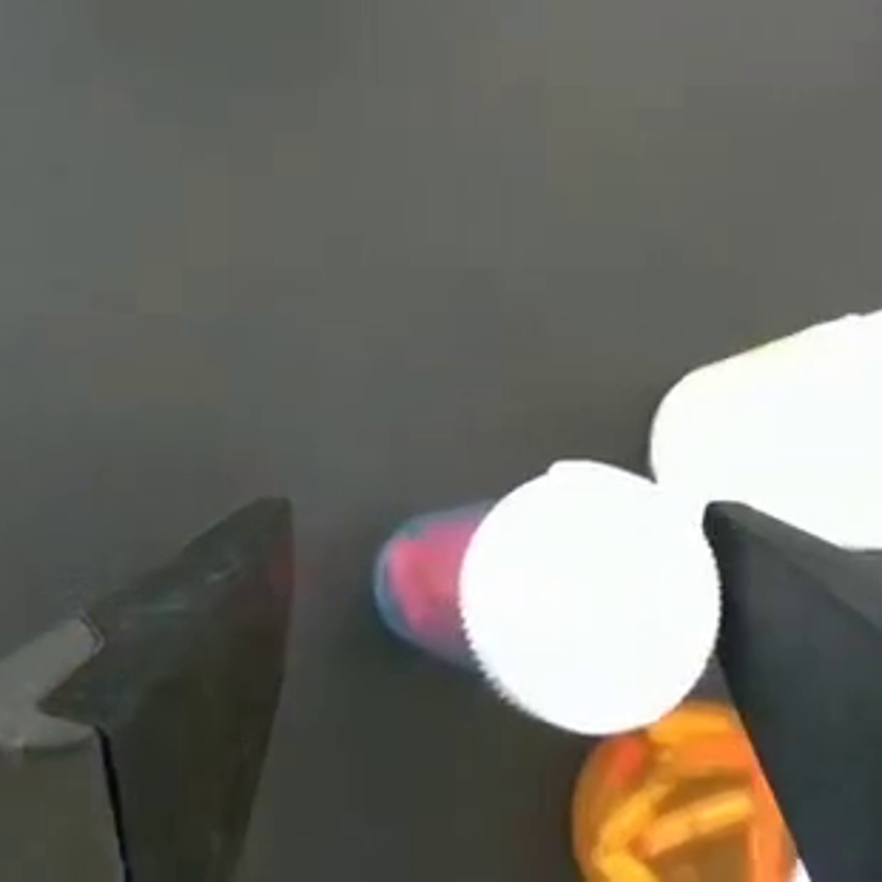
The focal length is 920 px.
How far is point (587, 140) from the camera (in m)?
0.173
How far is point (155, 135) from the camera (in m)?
0.153
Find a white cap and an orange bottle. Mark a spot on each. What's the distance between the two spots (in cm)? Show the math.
White cap: at (590, 601), depth ≈ 9.4 cm
Orange bottle: at (695, 800), depth ≈ 14.6 cm
Offset in the image plane ≈ 5.2 cm
Depth offset = 14.6 − 9.4 = 5.2 cm
Distance = √(offset in the image plane² + depth offset²) = √(5.2² + 5.2²) = 7.4 cm
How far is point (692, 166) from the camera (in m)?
0.178
